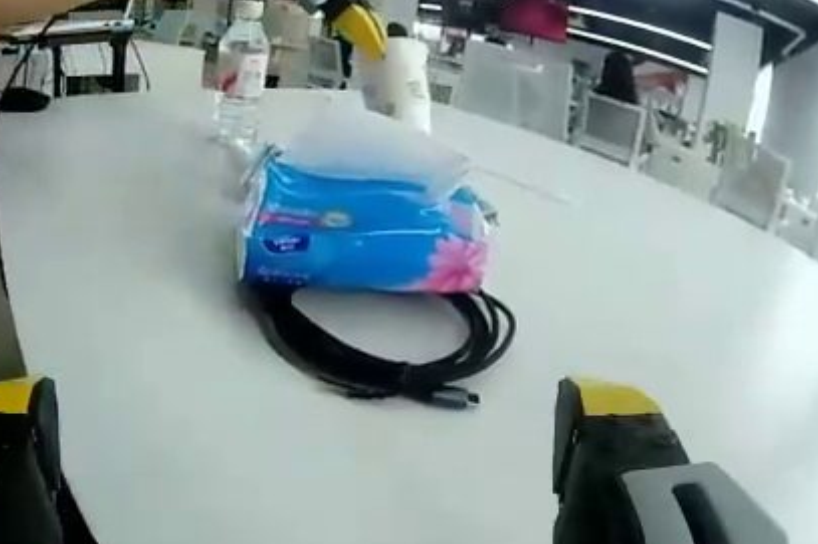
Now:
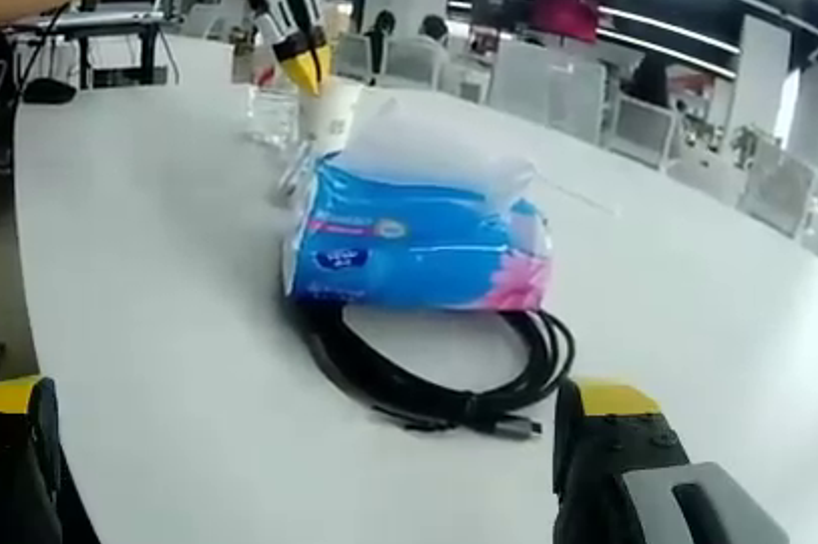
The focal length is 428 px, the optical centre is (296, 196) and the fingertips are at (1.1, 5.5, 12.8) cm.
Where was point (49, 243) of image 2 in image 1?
[28, 241]
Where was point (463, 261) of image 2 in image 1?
[400, 245]
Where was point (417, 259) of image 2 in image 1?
[357, 244]
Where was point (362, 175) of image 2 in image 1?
[308, 170]
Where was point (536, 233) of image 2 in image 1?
[473, 220]
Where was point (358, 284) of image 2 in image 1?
[303, 267]
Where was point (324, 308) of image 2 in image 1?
[275, 291]
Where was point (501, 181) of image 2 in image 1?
[439, 173]
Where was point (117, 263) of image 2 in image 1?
[91, 258]
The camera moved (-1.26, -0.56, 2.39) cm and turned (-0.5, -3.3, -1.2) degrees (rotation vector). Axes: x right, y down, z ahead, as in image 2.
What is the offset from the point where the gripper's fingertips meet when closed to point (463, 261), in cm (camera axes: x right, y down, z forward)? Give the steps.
Same point in image 1: (400, 245)
Lens distortion: too large to triangulate
Estimated depth ~ 19.4 cm
Right of the camera ~ 8.1 cm
Down from the camera ~ 3.2 cm
Offset = (right, down, depth) - fingertips = (8.1, 3.2, 19.4) - (1.1, 5.5, 12.8) = (7.0, -2.3, 6.6) cm
Would closing now pinch that exact spot? no
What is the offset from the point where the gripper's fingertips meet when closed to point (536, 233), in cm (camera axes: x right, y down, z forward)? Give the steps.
Same point in image 1: (473, 220)
Lens distortion: too large to triangulate
Estimated depth ~ 20.7 cm
Right of the camera ~ 13.1 cm
Down from the camera ~ 2.0 cm
Offset = (right, down, depth) - fingertips = (13.1, 2.0, 20.7) - (1.1, 5.5, 12.8) = (12.0, -3.5, 7.9) cm
Would closing now pinch that exact spot? no
